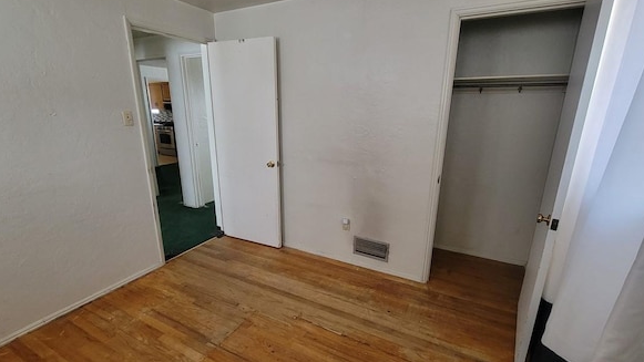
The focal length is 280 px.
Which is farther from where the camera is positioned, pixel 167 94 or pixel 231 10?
pixel 167 94

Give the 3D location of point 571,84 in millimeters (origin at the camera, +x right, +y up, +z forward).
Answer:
(1382, 534, 1570)

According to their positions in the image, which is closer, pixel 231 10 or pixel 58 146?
pixel 58 146

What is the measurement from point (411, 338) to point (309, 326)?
0.64m

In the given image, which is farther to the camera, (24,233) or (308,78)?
(308,78)

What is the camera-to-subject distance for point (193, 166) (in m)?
3.80

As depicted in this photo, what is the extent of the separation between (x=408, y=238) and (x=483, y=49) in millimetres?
1728

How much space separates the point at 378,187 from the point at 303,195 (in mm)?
741

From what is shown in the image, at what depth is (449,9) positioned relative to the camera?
6.02 ft

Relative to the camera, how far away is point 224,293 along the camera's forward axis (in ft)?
7.07

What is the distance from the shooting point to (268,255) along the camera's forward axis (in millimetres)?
2743

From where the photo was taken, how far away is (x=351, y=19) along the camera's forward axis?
2115mm

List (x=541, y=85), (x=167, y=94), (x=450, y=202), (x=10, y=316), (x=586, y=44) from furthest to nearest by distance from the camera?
(x=167, y=94), (x=450, y=202), (x=541, y=85), (x=10, y=316), (x=586, y=44)

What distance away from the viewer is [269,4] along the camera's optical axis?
2.40 metres

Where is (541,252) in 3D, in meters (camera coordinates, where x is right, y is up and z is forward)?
(1.08, -0.35, 1.38)

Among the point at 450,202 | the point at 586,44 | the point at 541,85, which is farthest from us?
the point at 450,202

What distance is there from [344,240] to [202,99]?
2.71 meters

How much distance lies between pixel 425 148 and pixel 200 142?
296 centimetres

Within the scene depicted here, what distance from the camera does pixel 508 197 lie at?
8.39 feet

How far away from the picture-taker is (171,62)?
3550 millimetres

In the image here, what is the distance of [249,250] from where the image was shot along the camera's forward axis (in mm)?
2827

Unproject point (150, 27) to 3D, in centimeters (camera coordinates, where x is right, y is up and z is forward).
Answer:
(-132, 118, 218)

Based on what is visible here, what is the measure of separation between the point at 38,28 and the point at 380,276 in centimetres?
284
